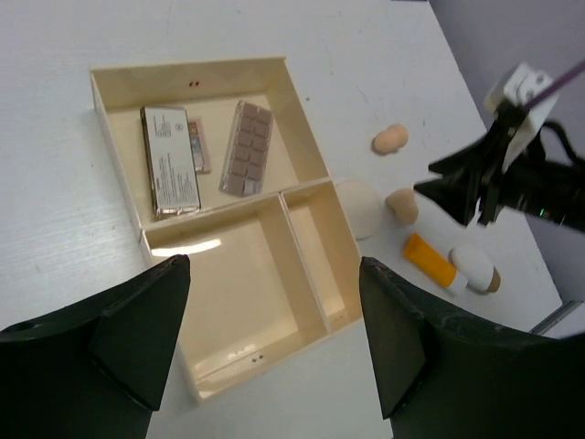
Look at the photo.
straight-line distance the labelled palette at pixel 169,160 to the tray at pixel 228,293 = 165 millimeters.
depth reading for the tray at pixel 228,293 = 418 millimeters.
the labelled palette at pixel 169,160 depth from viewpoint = 402 millimeters.
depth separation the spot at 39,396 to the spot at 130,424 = 33 millimeters.
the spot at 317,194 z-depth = 461 millimeters.
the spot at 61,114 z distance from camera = 391 millimeters.
